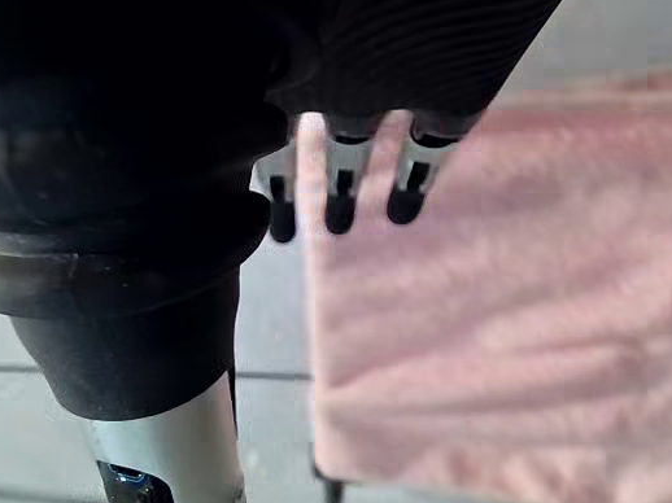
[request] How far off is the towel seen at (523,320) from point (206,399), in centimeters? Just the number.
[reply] 24.6
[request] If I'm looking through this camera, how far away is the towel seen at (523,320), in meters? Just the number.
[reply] 0.265
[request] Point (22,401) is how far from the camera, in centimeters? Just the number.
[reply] 46.8
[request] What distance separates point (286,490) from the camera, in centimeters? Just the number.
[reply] 43.4
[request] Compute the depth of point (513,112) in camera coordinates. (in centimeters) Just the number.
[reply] 27.2
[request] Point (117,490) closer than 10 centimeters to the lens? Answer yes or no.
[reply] yes
